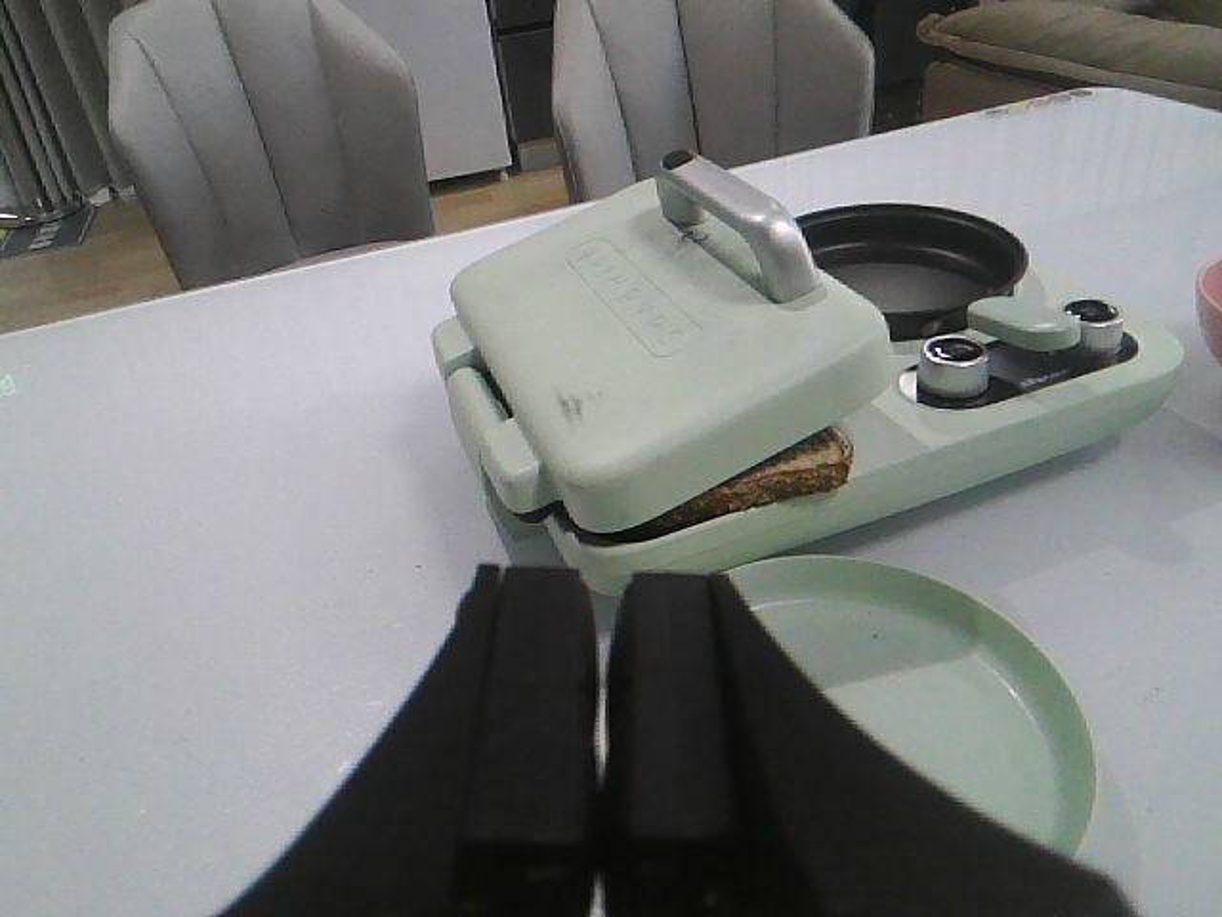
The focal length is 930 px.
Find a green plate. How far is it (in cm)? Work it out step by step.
Position in the image: (955, 709)
Edges: (772, 560), (1097, 792)
Size in pixels = √((1097 − 772)² + (792 − 560)²) = 399 px
Actual size ≈ 15.6 cm
Distance from the camera = focal length × actual size / size in pixels = 930 × 15.6 / 399 = 36.4 cm
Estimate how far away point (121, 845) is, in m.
0.37
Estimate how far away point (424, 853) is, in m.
0.07
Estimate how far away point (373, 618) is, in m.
0.47
